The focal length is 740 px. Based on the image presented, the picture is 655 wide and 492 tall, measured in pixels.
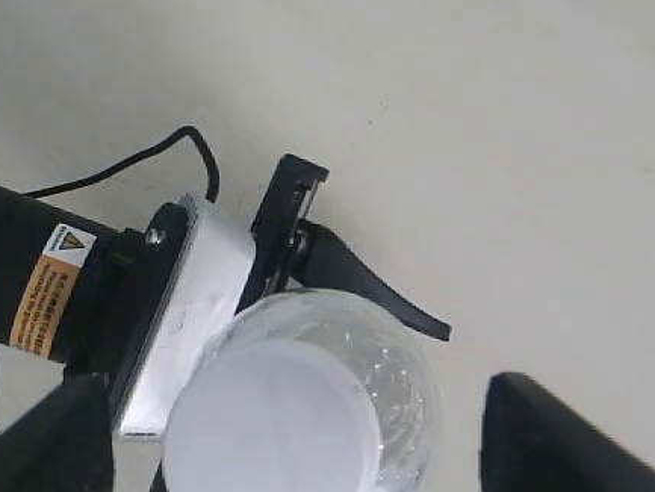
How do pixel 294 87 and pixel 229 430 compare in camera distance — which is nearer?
pixel 229 430

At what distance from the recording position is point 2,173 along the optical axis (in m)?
0.446

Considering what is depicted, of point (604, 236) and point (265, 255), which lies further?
point (604, 236)

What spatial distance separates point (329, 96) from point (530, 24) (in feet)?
0.366

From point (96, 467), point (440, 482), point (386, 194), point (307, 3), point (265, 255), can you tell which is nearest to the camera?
point (96, 467)

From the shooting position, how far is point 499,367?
1.165 feet

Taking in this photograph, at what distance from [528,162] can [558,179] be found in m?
0.017

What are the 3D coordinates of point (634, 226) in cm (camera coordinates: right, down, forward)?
(14.3, -0.9, 35.9)

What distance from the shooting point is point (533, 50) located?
0.392 metres

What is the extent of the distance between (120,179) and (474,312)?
213 millimetres

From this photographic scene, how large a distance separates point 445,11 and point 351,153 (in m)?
0.095

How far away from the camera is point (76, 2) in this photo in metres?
0.468

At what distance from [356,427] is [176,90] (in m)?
0.348

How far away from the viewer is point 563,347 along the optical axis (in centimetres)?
35.1

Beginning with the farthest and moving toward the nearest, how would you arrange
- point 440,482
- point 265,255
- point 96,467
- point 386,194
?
point 386,194 > point 440,482 > point 265,255 > point 96,467

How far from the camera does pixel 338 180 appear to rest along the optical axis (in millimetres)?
397

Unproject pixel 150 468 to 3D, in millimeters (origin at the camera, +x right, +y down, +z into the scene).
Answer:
(-90, 112, 378)

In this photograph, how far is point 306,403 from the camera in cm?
12.5

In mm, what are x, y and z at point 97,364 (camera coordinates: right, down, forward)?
(-70, 36, 227)

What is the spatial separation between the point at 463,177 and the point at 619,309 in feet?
0.314

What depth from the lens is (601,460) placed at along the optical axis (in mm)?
91

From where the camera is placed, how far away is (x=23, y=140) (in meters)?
0.450
